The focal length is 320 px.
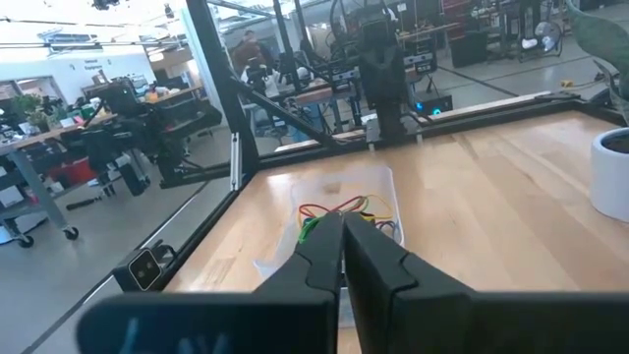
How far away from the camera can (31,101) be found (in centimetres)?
287.2

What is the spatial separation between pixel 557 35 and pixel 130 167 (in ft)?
16.09

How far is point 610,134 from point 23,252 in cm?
385.5

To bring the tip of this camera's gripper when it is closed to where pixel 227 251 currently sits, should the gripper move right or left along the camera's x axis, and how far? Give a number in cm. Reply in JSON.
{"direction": "left", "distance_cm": 14.3}

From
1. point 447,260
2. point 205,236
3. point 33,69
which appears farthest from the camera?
point 33,69

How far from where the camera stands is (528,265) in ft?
1.02

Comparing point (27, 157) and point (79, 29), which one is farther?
point (79, 29)

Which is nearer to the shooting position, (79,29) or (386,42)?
(386,42)

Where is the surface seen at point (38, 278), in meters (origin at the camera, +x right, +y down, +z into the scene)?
(-1.949, 0.716, 2.243)

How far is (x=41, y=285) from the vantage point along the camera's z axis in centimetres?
213.5

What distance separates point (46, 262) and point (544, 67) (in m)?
5.06

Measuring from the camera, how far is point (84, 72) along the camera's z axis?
3.94 meters

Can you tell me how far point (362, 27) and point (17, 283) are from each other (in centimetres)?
295.6

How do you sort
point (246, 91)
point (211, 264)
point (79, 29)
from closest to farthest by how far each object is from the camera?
point (211, 264)
point (246, 91)
point (79, 29)

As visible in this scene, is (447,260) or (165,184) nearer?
(447,260)

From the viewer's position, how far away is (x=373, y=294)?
74 millimetres

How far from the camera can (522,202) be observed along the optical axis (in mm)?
412

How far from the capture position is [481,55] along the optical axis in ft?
13.35

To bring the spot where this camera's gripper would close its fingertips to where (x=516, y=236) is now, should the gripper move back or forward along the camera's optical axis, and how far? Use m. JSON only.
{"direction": "forward", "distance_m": 0.245}

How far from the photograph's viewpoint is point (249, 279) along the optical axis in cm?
40.6

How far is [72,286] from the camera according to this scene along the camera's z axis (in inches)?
79.44

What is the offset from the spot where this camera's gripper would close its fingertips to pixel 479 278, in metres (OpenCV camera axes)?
(0.151, 0.081, 0.204)

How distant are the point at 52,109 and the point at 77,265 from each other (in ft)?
5.69

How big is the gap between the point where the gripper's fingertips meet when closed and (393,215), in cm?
33.8

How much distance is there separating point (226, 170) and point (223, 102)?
17.7 cm

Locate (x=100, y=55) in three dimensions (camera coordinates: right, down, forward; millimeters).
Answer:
(-2716, -1547, 4032)

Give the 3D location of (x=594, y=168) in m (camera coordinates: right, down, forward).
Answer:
(0.315, -0.010, 0.357)
